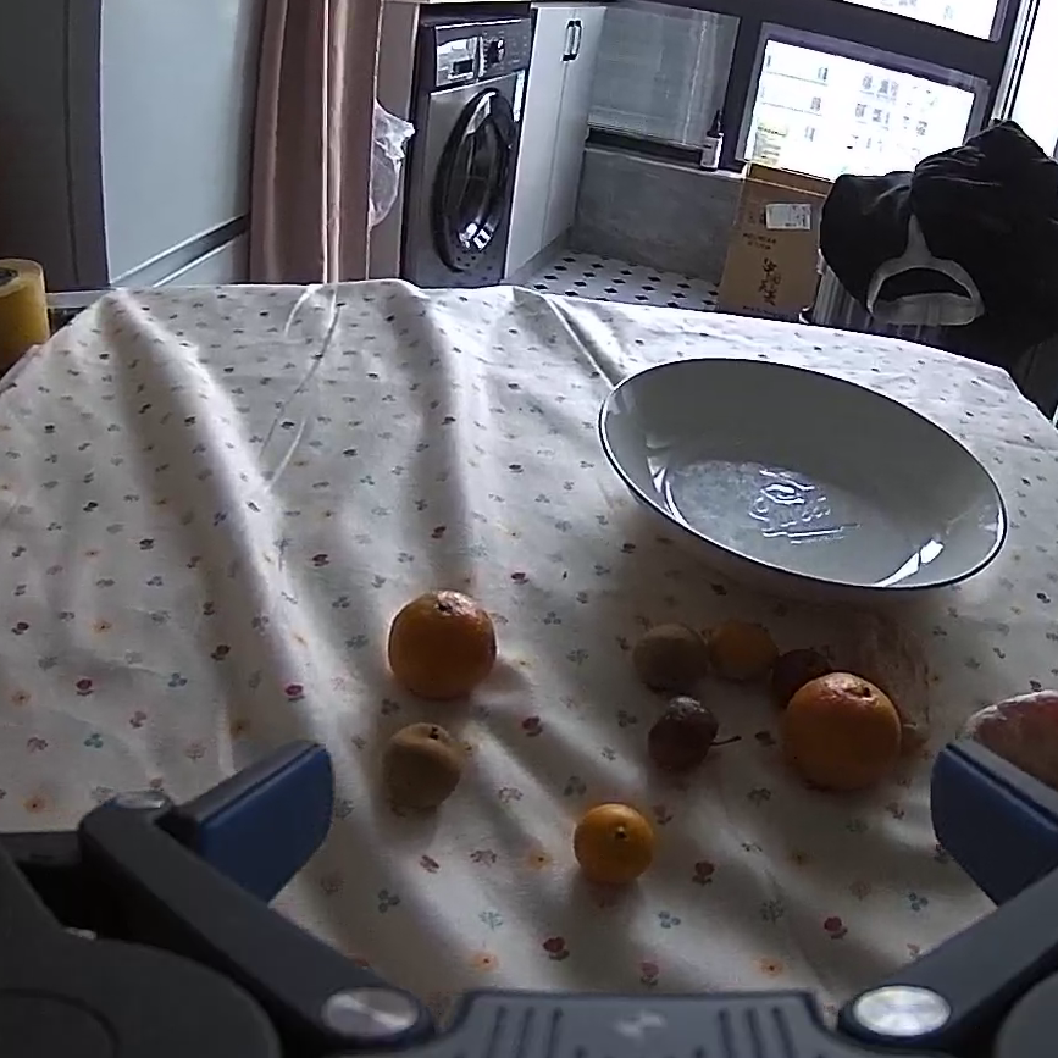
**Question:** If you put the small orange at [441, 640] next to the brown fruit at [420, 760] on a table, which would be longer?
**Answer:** the small orange

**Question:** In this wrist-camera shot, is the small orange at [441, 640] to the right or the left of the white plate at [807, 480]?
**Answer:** left

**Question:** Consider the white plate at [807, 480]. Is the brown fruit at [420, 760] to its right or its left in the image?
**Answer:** left

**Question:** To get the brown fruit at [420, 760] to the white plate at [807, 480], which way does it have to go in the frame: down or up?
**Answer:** up

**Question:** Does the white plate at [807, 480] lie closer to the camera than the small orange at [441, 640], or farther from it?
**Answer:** farther

